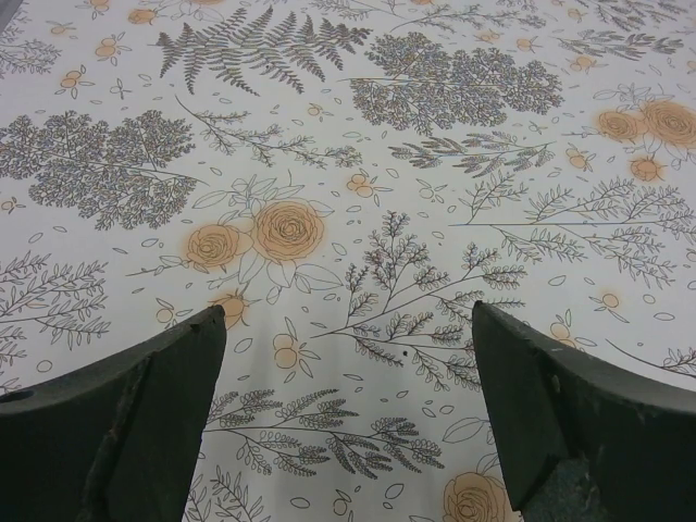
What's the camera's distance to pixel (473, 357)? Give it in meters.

0.208

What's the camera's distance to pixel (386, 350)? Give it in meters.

0.207

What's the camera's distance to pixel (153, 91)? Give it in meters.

0.280

